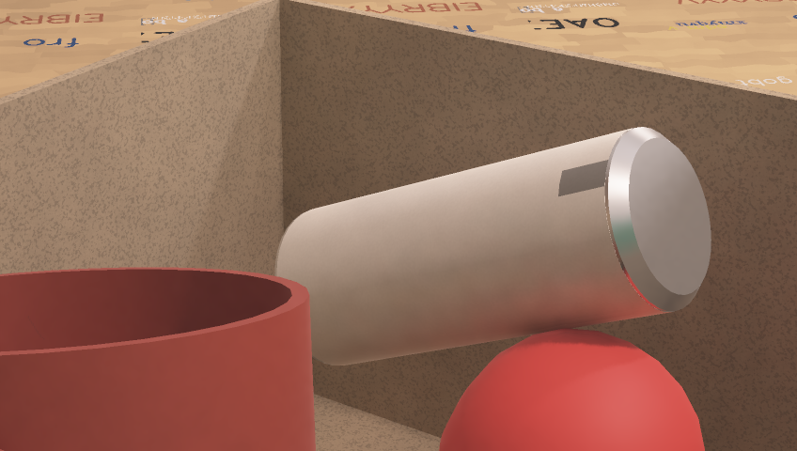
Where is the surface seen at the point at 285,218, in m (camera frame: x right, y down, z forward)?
(-0.045, -0.003, 0.608)

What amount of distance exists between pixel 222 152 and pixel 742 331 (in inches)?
7.80

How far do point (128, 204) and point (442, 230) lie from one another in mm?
131

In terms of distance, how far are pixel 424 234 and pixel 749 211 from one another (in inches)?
4.59

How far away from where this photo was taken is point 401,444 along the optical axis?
598mm

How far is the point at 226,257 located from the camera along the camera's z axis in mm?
580

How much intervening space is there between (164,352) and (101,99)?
285 mm

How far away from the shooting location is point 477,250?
0.44m

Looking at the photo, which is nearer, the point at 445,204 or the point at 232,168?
the point at 445,204

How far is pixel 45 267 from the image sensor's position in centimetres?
49.5

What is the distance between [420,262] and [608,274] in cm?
6.2

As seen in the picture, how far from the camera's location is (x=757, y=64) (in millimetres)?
1050

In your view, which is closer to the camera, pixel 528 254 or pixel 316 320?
pixel 528 254

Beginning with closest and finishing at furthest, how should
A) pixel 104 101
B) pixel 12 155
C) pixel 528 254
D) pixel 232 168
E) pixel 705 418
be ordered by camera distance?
1. pixel 528 254
2. pixel 12 155
3. pixel 104 101
4. pixel 705 418
5. pixel 232 168

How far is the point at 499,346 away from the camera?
1.875 feet

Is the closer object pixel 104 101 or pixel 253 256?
pixel 104 101

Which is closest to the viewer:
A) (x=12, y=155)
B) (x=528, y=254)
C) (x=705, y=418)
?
(x=528, y=254)

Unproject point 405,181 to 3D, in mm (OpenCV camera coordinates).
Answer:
(3, -16, 569)

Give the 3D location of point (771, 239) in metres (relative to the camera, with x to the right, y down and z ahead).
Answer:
(0.121, 0.004, 0.496)

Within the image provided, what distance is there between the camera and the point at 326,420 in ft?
2.02

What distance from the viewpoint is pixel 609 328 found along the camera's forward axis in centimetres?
54.2

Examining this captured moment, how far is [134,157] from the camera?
52.1 cm
